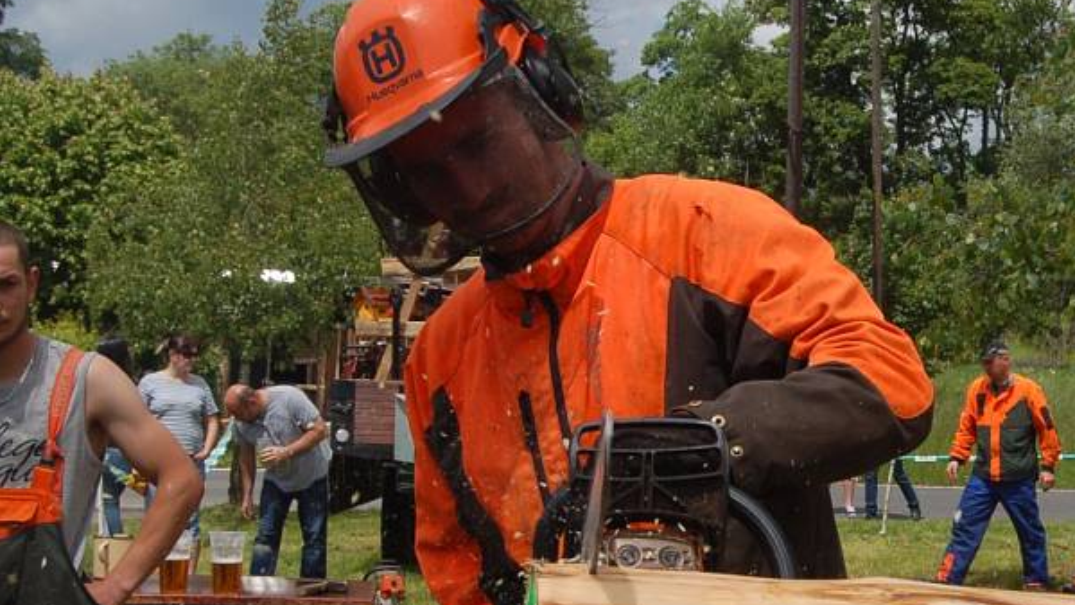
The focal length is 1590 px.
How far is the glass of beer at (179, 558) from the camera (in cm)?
522.7
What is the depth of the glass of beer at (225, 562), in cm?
523.4
